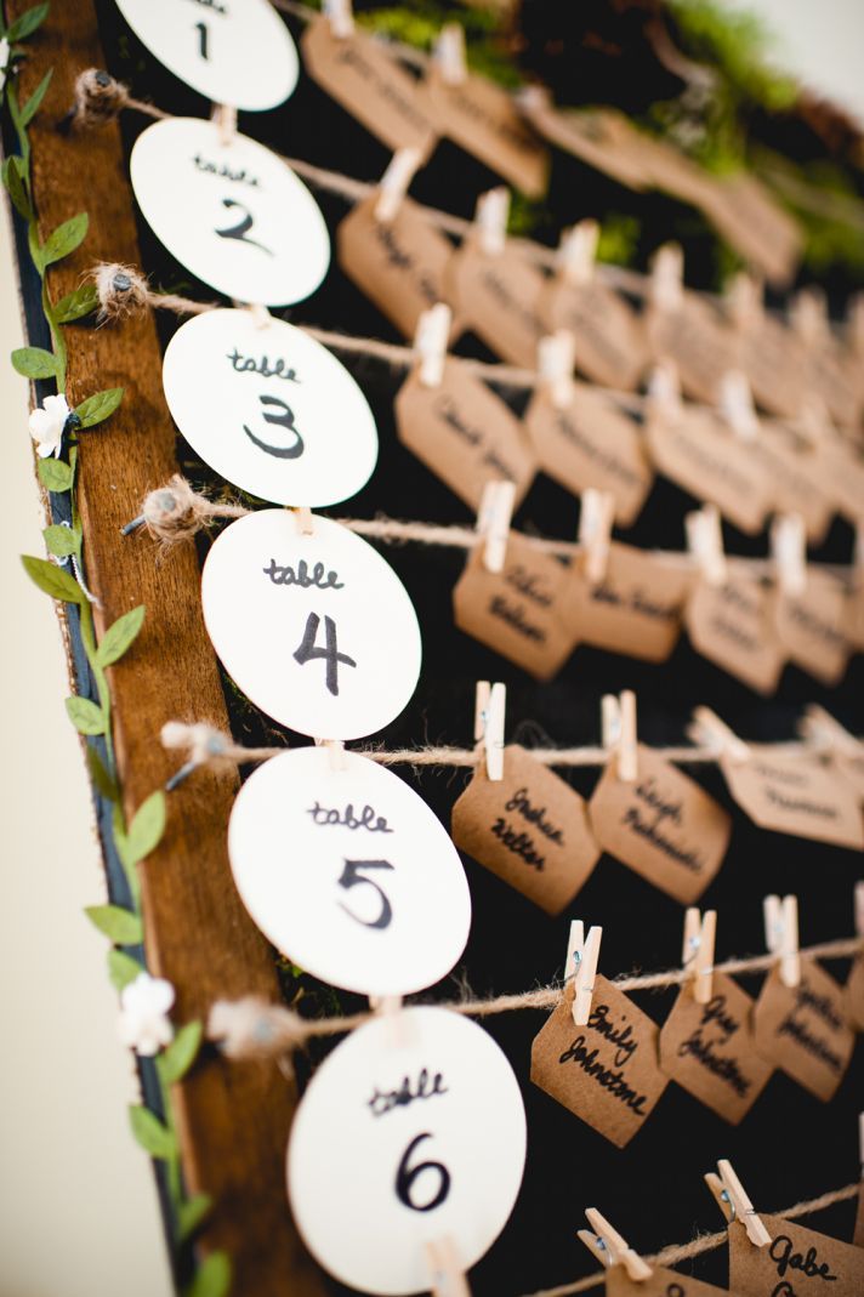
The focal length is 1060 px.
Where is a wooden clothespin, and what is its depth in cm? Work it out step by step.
Location: (583, 968)
Endpoints: (580, 919), (581, 1027)
Size in pixels = √((581 - 580)² + (1027 - 919)²) = 108 px
Real size ≈ 3.4 cm
Distance = focal length × real size / size in pixels = 1060 × 3.4 / 108 = 33.4 cm
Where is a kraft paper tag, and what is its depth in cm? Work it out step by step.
Location: (601, 1063)
Endpoints: (568, 985), (632, 1138)
Size in pixels = √((632 - 568)² + (1138 - 985)²) = 166 px
Real size ≈ 5.4 cm
Distance = focal length × real size / size in pixels = 1060 × 5.4 / 166 = 34.5 cm
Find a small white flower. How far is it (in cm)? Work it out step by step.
Location: (146, 1014)
Endpoints: (145, 1054), (148, 973)
Size in pixels = √((148 - 145)² + (1054 - 973)²) = 81 px
Real size ≈ 2.1 cm
Distance = focal length × real size / size in pixels = 1060 × 2.1 / 81 = 27.5 cm
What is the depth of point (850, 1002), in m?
0.44
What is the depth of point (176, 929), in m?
0.29
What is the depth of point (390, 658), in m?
0.33
